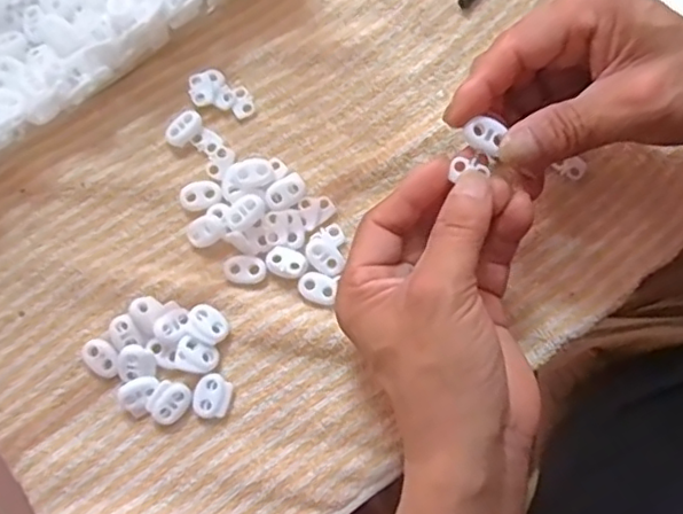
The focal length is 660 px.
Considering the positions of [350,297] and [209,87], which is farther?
[209,87]

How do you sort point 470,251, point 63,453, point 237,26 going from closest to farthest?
point 470,251 → point 63,453 → point 237,26

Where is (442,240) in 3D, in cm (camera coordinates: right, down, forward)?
(4.2, -0.7, 27.4)

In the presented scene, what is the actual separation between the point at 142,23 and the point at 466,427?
0.256 metres

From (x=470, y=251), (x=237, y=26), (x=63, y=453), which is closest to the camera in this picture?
(x=470, y=251)

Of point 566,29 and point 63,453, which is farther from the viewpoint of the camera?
point 63,453

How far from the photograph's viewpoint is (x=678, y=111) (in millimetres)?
275

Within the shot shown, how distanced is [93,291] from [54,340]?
0.106ft

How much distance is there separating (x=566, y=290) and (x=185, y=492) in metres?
0.222

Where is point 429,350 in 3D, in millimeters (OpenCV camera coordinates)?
(34, 36, 258)

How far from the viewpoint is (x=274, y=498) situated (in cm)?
33.2

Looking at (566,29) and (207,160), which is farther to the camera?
(207,160)

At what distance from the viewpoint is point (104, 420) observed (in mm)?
343

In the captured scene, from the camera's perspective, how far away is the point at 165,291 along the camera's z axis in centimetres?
35.1

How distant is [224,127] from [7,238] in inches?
5.22

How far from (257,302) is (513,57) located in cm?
17.4

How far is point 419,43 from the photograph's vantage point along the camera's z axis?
14.97 inches

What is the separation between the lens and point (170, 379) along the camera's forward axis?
0.338 m

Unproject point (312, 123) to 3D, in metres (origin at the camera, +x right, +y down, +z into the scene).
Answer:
(-0.016, -0.075, 0.372)

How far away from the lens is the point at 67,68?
354 mm

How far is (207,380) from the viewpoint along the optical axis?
33.8 cm

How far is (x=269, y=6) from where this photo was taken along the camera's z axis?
388 mm

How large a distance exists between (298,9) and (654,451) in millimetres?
315
